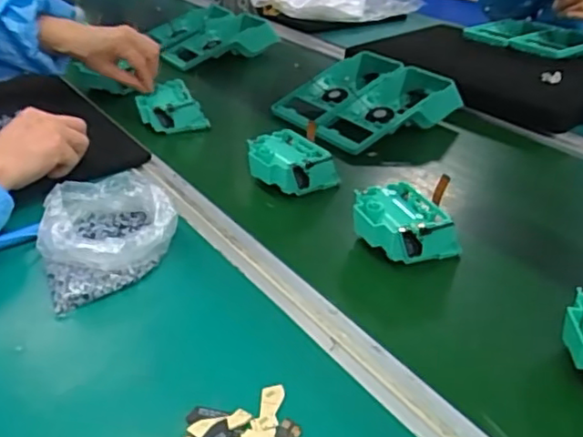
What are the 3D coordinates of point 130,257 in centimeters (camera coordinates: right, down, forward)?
(-12.8, 3.1, 48.3)

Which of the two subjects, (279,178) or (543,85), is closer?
(279,178)

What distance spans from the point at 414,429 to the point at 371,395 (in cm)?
3.4

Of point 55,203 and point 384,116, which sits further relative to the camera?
point 384,116

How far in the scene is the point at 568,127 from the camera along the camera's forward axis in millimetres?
802

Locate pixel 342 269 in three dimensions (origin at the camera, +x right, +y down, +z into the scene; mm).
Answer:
(43, 44, 530)

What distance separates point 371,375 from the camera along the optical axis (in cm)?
41.3

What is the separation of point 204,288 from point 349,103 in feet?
1.319

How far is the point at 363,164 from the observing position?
69.9 cm

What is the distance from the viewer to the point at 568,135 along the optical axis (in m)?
0.780

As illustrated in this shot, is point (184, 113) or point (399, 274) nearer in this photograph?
point (399, 274)

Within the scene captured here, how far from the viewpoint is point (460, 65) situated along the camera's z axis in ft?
3.162

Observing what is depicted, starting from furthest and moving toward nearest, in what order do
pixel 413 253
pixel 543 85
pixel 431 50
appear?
pixel 431 50 → pixel 543 85 → pixel 413 253

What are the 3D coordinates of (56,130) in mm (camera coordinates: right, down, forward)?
(-226, -85, 582)

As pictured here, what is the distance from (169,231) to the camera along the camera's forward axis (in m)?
0.503

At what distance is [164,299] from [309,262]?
13.7 centimetres

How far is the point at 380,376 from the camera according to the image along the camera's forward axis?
0.410 meters

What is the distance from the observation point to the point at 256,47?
1034 mm

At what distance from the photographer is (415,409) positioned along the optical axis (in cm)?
38.8

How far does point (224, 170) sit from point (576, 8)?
23.07 inches

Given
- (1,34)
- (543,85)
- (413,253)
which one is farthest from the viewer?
(543,85)

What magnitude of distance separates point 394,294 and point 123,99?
500 millimetres

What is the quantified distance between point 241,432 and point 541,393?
200 millimetres
